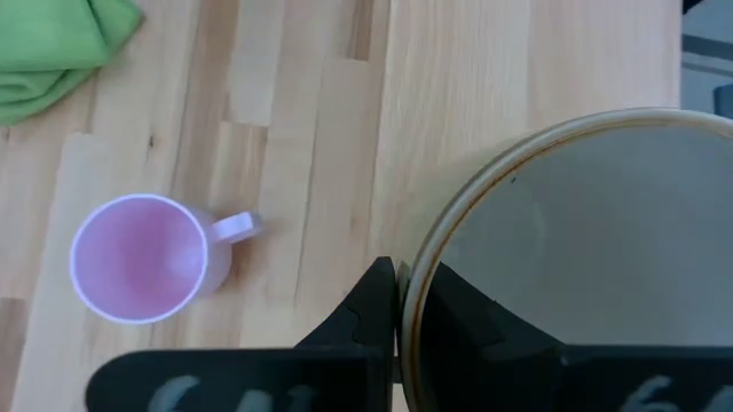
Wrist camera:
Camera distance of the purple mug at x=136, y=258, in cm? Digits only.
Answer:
29.9
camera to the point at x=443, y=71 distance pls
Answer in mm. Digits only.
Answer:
221
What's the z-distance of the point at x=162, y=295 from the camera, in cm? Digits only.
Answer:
28.9
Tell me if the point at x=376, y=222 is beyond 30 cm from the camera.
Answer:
no
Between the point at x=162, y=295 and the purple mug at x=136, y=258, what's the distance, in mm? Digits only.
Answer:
40
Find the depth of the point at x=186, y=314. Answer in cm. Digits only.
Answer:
32.8
